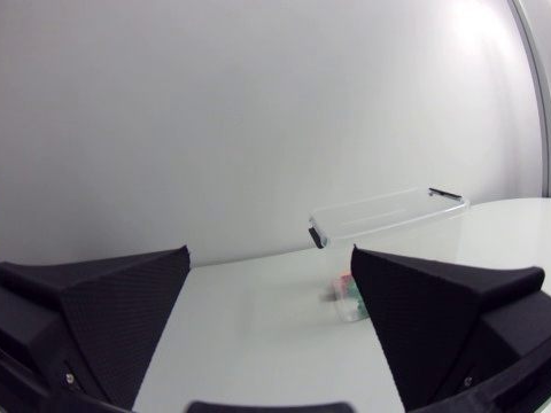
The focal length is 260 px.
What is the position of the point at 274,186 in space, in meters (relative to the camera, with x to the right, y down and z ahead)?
(-0.002, -0.059, 0.764)

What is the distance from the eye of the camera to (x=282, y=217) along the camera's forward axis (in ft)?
2.582

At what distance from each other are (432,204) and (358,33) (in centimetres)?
57.5

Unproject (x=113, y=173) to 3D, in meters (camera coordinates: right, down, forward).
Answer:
(-0.531, -0.099, 0.728)

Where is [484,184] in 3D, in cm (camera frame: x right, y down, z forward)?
(85.5, -7.2, 80.6)

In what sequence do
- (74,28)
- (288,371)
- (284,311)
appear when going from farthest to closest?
(74,28), (284,311), (288,371)

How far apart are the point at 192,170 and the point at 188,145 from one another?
7.6 cm

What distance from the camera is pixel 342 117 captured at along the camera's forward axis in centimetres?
72.6

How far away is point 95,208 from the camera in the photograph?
0.751m

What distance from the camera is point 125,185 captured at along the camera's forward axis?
2.426 ft

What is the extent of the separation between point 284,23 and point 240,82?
0.774 ft

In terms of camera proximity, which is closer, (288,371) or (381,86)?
(288,371)

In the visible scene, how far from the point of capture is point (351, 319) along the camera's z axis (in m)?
0.429

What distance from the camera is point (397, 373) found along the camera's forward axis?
0.067 metres

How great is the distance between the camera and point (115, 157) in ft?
2.351

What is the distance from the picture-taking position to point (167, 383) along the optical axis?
32.4cm

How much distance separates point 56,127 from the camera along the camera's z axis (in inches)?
26.46

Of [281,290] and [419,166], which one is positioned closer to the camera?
[281,290]

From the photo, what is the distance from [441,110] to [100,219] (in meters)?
1.254

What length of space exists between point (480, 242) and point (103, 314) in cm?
76.9

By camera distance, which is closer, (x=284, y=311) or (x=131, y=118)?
(x=284, y=311)

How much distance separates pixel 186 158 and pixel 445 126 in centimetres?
88.2

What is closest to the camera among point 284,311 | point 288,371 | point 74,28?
point 288,371
